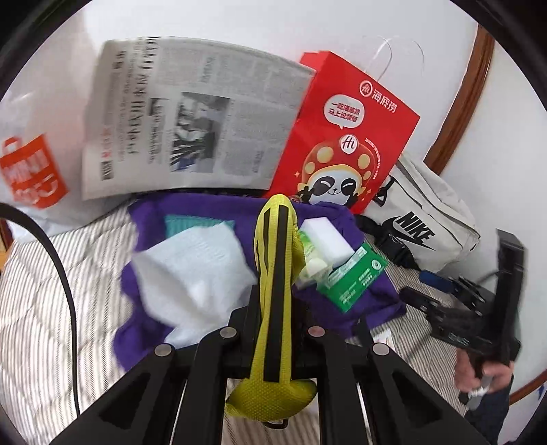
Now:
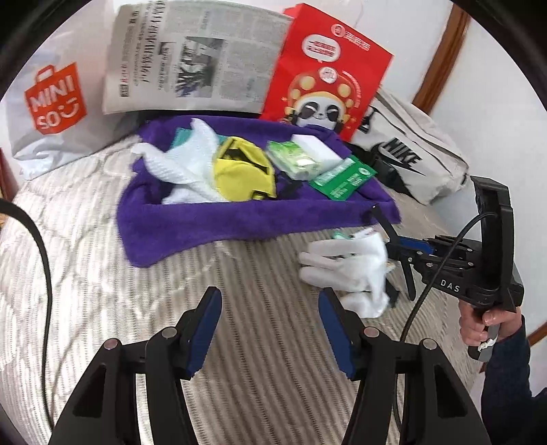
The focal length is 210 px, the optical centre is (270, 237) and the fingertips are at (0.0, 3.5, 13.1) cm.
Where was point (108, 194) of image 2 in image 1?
[100, 298]
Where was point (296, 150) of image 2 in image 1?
[306, 246]
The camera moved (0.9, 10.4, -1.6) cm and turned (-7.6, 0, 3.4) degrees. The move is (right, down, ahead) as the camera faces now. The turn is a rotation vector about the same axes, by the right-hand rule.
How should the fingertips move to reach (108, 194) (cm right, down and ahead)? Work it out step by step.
Same point in image 1: (100, 298)
Lens distortion: too large to triangulate
Depth by eye ≈ 18.8 cm
Right of the camera ≈ -18.9 cm
Down from the camera ≈ -5.0 cm
Offset = (right, down, depth) - fingertips = (-18.9, -5.0, 18.8) - (0.0, 3.5, 13.1) = (-18.9, -8.5, 5.7) cm
If I closed now, would that point be between the fingertips? no
